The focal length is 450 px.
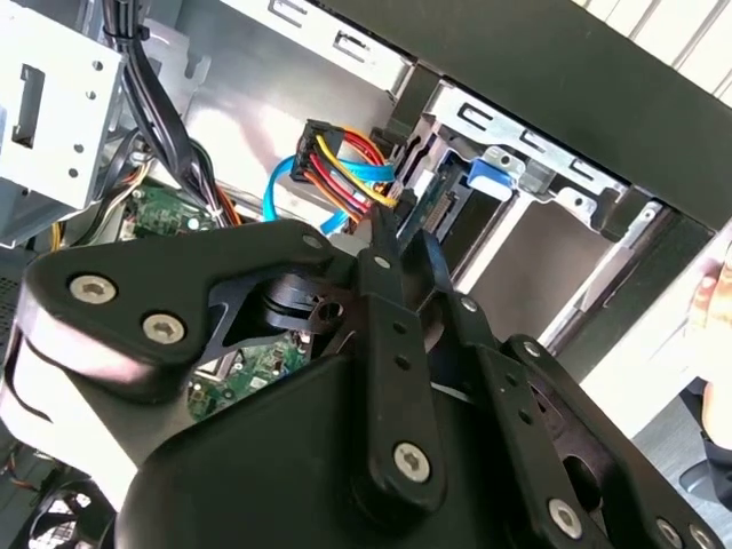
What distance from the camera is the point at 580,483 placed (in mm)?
96

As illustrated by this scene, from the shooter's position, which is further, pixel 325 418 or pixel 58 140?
pixel 58 140

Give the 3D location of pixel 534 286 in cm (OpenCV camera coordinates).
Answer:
(9.7, 0.8, 25.8)

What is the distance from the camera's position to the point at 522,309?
26.2 cm

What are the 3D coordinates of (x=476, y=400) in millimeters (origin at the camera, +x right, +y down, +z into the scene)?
(23, 26, 93)

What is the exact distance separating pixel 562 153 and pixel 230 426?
0.147 metres

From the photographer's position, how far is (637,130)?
0.154 m

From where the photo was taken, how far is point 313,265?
10.6cm

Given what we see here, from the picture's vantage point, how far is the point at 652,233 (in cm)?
17.5

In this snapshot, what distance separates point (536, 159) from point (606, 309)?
0.071 metres

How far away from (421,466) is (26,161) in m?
0.179

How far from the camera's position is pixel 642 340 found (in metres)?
0.410

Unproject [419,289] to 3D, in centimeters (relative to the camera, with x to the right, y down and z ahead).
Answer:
(1.6, 0.5, 13.7)

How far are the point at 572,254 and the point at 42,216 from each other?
262 millimetres

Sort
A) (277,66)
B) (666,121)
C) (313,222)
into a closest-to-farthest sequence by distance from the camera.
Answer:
(666,121) < (277,66) < (313,222)

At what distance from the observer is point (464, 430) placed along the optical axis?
85 millimetres

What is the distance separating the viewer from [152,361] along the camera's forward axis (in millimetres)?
65

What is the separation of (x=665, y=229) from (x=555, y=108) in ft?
0.222

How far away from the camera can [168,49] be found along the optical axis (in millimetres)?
242

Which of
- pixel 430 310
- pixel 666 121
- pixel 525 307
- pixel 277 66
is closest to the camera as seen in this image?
pixel 430 310

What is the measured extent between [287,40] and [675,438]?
195.3 cm

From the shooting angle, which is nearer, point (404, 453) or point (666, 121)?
point (404, 453)

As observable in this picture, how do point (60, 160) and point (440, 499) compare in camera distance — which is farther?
point (60, 160)
